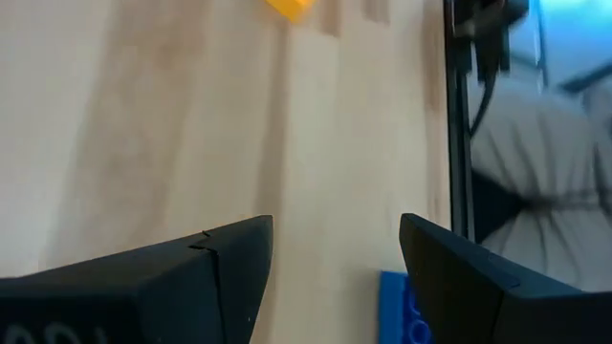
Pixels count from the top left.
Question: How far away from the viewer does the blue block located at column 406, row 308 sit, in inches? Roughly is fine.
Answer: 7 inches.

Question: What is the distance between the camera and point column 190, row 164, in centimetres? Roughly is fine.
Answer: 17 centimetres.

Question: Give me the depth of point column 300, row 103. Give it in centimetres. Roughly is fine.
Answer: 20 centimetres.

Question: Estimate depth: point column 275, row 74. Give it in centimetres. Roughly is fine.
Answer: 20 centimetres.

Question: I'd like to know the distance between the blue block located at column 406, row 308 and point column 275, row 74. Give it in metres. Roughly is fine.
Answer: 0.16 metres.

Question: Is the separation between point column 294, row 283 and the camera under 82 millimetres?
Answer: No.

